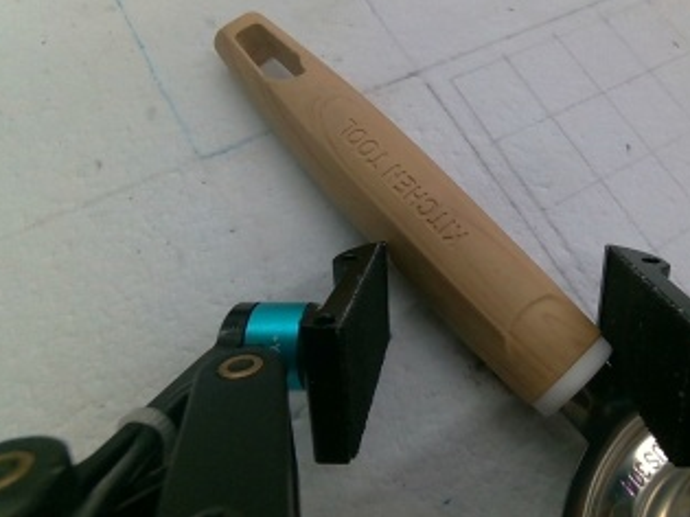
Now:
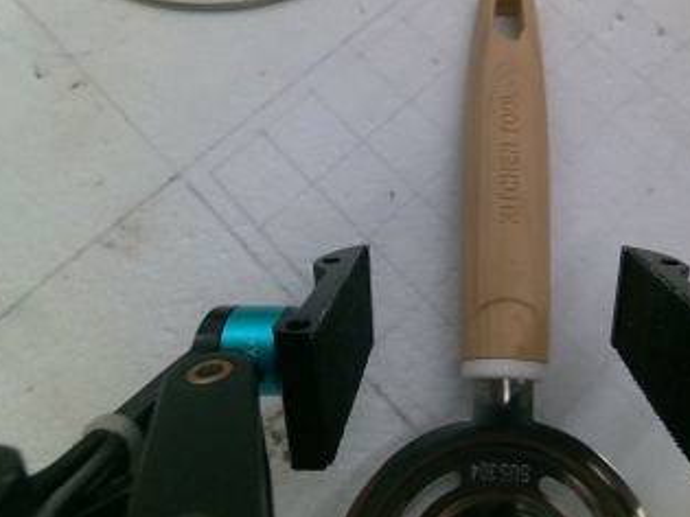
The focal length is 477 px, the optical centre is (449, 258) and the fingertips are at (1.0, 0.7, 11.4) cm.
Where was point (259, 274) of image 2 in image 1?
[488, 184]
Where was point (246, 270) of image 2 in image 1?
[475, 176]
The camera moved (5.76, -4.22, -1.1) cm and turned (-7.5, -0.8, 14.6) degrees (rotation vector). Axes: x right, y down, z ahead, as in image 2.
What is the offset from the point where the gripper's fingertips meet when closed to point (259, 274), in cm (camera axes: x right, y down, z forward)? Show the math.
In image 1: (488, 184)
Lens distortion: small
Corrected for the turn = (488, 184) rotated by (7.5, 0.8, -14.6) degrees = (467, 110)
Parallax in x = 467 − 259 = 208 px
Pixels from centre = 467 − 449 = 18 px
Depth = (focal length × move right − pixels from centre × move ahead) / parallax = (477 × 5.76 − 18 × (-1.1)) / 208 = (2747.52 − (-19.8)) / 208 = 2767.32 / 208 = 13.3 cm
Right of the camera = (x − centre x) × depth / focal length = (259 − 449) × 13.3 / 477 = -5.3 cm
Down from the camera = (y − centre y) × depth / focal length = (274 − 258) × 13.3 / 477 = 0.4 cm
From the fingertips = (right, down, depth) − fingertips = (-5.3, 0.4, 13.3) − (1.0, 0.7, 11.4) = (-6.3, -0.3, 1.9) cm
Between the fingers? no
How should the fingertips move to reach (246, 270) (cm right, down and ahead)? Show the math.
In image 1: (475, 176)
Lens distortion: small
Corrected for the turn = (475, 176) rotated by (7.5, 0.8, -14.6) degrees = (452, 105)
Parallax in x = 452 − 246 = 206 px
Pixels from centre = 452 − 449 = 3 px
Depth = (focal length × move right − pixels from centre × move ahead) / parallax = (477 × 5.76 − 3 × (-1.1)) / 206 = (2747.52 − (-3.3)) / 206 = 2750.82 / 206 = 13.4 cm
Right of the camera = (x − centre x) × depth / focal length = (246 − 449) × 13.4 / 477 = -5.7 cm
Down from the camera = (y − centre y) × depth / focal length = (270 − 258) × 13.4 / 477 = 0.3 cm
From the fingertips = (right, down, depth) − fingertips = (-5.7, 0.3, 13.4) − (1.0, 0.7, 11.4) = (-6.7, -0.4, 2.0) cm
Between the fingers? no
